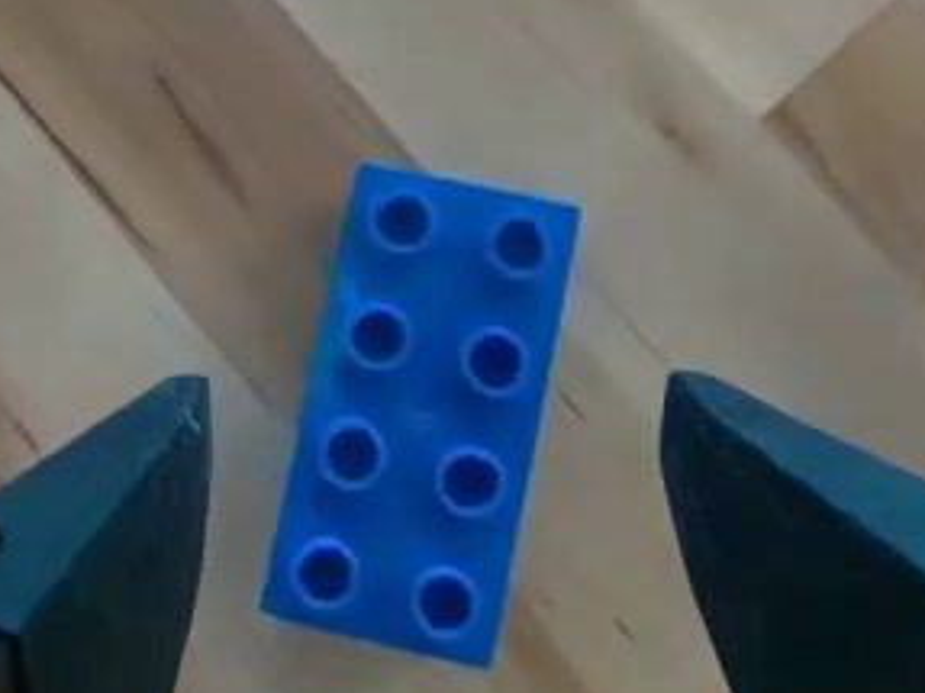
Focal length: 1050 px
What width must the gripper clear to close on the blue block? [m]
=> Approx. 0.033 m.
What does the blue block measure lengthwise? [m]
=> Approx. 0.063 m.
